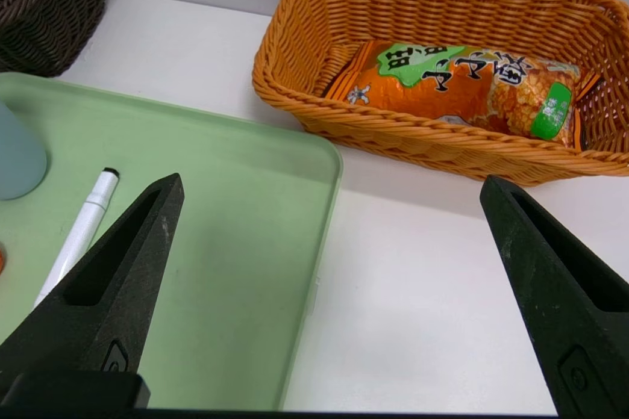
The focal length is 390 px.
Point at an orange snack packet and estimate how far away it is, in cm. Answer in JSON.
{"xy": [499, 91], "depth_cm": 29.9}
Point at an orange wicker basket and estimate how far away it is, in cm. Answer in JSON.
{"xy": [552, 22], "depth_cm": 35.8}
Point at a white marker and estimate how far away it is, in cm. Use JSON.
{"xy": [94, 207], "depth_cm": 32.5}
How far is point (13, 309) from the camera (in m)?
0.301
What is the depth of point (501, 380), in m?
0.277
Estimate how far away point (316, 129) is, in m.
0.355
